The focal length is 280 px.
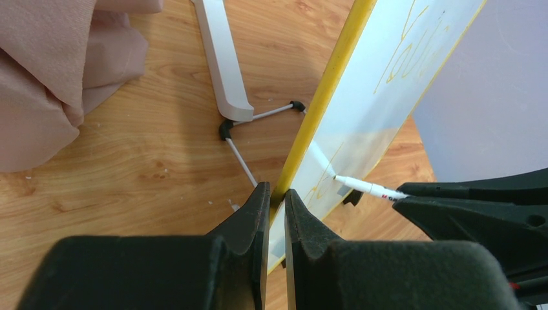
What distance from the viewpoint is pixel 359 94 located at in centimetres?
14.9

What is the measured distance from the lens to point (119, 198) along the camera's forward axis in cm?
21.4

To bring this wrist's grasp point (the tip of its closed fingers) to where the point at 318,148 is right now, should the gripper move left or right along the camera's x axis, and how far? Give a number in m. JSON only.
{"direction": "right", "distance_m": 0.021}

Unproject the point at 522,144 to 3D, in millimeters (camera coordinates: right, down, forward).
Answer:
(565, -30, 638)

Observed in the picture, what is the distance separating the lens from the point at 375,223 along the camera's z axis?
0.45m

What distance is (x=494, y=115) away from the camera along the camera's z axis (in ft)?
2.20

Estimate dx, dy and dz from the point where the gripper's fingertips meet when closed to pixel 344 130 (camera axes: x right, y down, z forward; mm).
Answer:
(40, -35, 18)

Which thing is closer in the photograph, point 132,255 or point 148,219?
point 132,255

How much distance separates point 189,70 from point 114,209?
0.530 ft

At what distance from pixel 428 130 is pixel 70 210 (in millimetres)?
816

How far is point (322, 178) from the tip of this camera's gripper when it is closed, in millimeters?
52

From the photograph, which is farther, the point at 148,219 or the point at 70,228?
the point at 148,219

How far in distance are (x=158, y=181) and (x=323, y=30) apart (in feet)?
1.47

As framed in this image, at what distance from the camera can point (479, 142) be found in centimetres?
69.4

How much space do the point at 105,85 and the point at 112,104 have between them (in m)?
0.02

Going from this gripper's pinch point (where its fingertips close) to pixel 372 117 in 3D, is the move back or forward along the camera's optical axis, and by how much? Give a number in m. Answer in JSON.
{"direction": "forward", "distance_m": 0.058}

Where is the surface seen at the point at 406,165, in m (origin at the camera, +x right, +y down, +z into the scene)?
(0.279, 0.017, 0.608)

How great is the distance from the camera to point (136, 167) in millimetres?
230

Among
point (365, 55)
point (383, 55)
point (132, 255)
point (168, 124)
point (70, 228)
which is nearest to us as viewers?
point (132, 255)

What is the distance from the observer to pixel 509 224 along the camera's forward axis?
0.553 feet

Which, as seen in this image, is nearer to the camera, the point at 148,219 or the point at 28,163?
the point at 28,163

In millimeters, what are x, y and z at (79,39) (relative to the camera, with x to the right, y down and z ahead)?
(-84, -50, 116)

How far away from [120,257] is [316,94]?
9.7 centimetres

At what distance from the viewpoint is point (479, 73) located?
0.68 m

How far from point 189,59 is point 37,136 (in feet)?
0.63

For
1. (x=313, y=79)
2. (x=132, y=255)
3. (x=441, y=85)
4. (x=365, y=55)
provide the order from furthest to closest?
(x=441, y=85), (x=313, y=79), (x=365, y=55), (x=132, y=255)

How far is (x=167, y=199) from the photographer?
0.788ft
